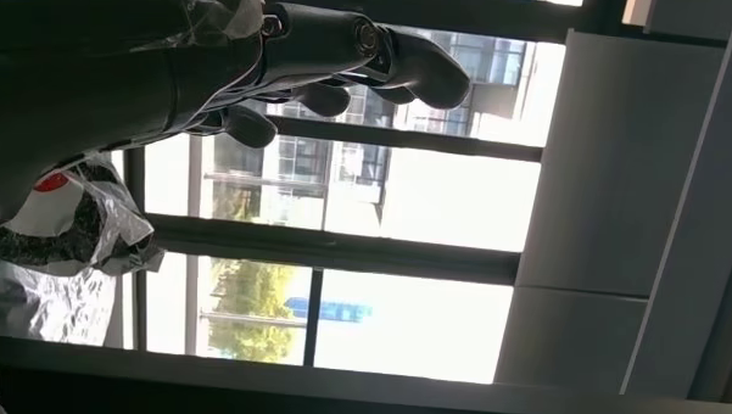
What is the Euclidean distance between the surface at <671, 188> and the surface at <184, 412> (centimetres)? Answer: 221
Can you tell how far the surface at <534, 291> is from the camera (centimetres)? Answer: 221
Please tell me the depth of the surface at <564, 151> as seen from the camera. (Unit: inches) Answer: 82
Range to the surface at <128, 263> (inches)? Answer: 9
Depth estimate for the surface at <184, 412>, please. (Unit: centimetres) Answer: 31
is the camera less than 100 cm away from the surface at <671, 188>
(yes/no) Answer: No
